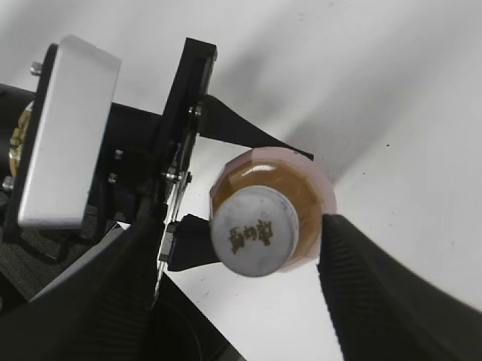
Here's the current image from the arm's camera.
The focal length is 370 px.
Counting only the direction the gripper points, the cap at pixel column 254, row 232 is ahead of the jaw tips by 0.8 cm.
